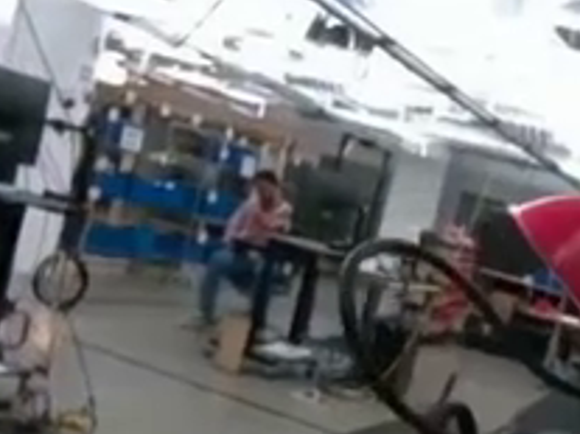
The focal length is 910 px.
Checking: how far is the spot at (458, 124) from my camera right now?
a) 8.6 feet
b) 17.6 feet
b) 17.6 feet
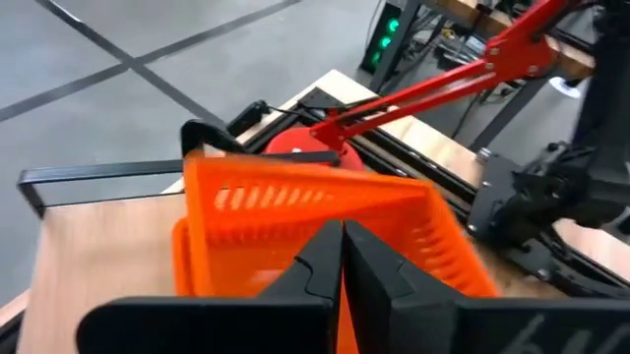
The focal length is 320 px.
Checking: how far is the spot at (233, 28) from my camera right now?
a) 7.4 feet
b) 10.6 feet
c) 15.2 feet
a) 7.4 feet
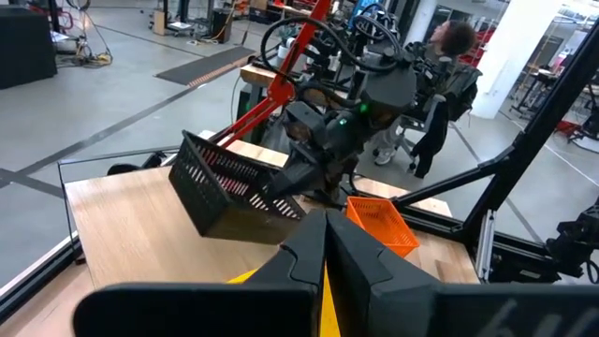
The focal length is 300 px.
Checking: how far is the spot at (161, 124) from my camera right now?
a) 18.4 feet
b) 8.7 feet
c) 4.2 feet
b) 8.7 feet
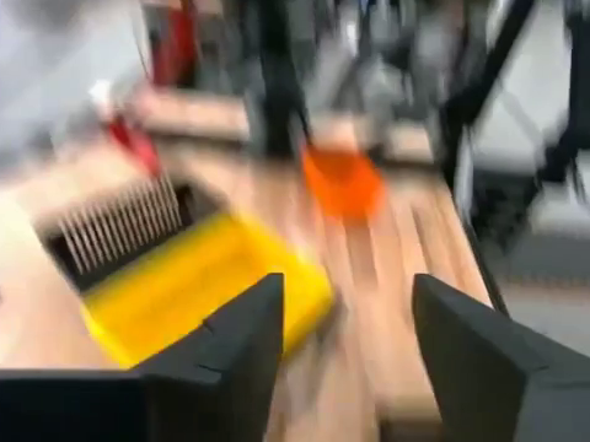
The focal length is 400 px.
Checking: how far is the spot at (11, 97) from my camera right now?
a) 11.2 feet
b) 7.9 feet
b) 7.9 feet
